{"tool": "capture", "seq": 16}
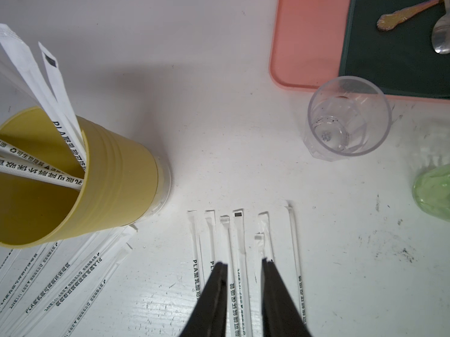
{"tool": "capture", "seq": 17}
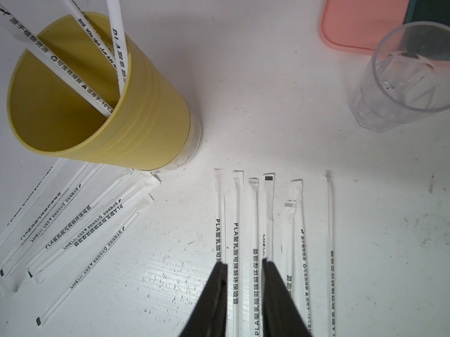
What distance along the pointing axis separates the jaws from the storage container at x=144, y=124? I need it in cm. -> Close to 10.6 cm.
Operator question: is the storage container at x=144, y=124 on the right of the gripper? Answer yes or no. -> No
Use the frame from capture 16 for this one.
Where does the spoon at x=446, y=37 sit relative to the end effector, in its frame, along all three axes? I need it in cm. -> Should be 29.5 cm right, 10.0 cm up and 27.5 cm forward.
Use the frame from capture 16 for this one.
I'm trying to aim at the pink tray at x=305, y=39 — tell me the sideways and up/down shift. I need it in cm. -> Slide 10.1 cm right and 9.8 cm up.
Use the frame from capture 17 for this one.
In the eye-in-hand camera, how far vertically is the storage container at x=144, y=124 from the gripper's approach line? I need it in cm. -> 3.2 cm up in the tool frame.
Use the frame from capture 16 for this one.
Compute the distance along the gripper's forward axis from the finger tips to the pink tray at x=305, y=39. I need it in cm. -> About 31.5 cm along the axis.
